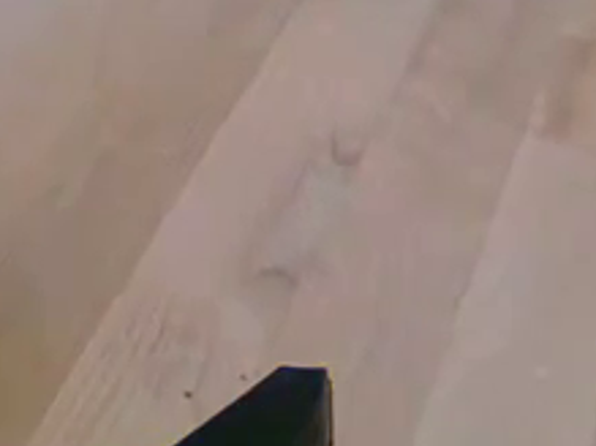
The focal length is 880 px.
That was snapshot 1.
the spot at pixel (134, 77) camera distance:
30.7 cm
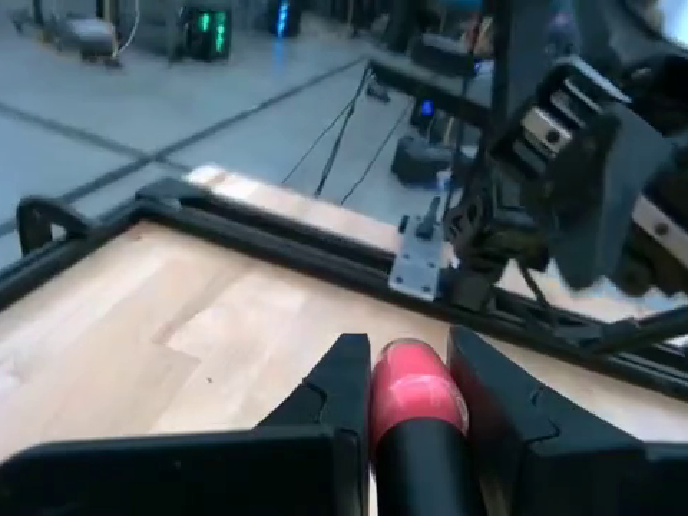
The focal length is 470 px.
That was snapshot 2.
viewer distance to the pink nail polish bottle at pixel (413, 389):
8.0 cm
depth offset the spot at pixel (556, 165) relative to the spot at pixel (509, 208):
-23.0 cm
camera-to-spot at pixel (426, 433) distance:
7.4 cm
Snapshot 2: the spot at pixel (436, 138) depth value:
344.6 cm
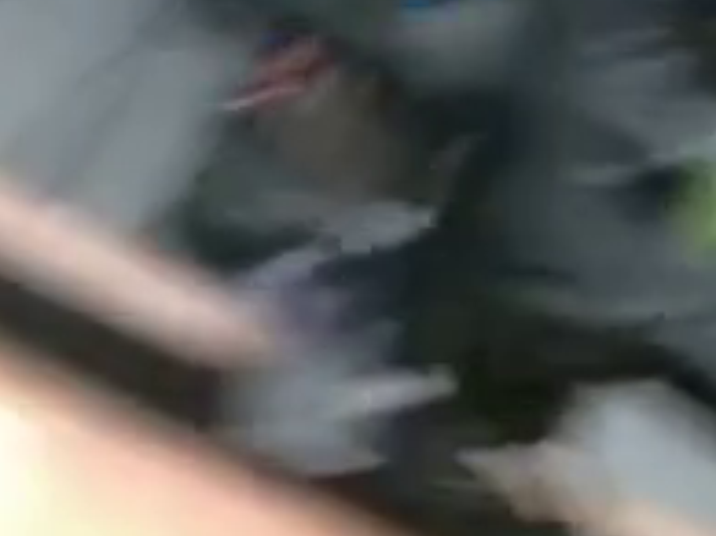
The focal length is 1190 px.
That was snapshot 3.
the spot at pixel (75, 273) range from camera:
63.2 cm
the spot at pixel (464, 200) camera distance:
54.2 cm
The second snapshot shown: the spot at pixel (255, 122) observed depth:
332.4 cm
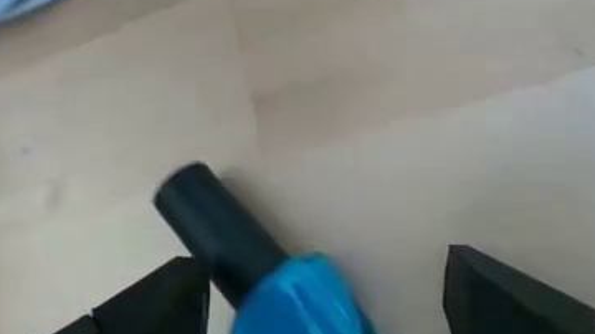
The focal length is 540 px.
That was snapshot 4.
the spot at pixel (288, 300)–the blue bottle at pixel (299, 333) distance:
0.6 cm
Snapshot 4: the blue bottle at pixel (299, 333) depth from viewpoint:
9.4 cm
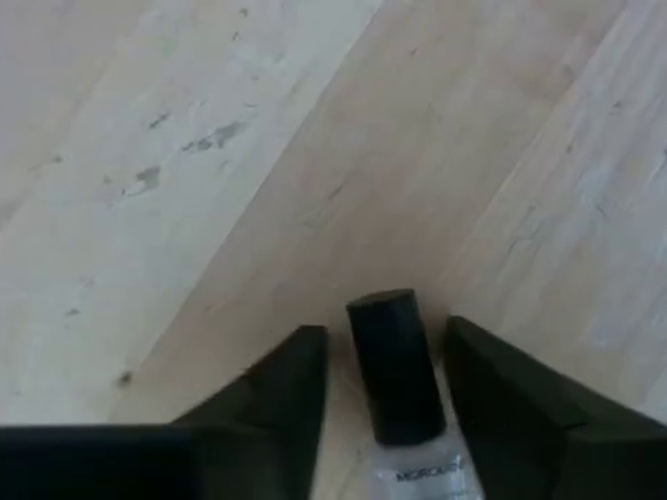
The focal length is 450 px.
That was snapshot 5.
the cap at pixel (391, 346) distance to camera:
9.0 cm
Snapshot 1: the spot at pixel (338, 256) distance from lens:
26.6 cm
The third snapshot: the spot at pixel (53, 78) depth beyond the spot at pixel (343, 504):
364.1 cm
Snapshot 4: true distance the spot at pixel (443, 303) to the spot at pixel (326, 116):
4.3 cm
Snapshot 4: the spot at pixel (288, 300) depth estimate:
9.5 cm
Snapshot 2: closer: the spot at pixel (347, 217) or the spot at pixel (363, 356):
the spot at pixel (363, 356)
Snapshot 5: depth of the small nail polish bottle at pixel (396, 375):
9.1 cm
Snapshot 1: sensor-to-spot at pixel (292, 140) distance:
29.1 cm
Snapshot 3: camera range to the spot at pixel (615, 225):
53.4 cm
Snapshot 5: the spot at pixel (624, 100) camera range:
9.4 cm
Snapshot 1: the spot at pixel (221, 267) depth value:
26.4 cm
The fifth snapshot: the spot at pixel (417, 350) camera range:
9.2 cm
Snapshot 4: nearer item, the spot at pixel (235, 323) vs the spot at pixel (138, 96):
the spot at pixel (235, 323)
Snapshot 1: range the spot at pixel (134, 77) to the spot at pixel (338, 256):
9.9 cm
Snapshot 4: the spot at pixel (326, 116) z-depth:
11.0 cm
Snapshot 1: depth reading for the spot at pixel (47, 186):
28.2 cm
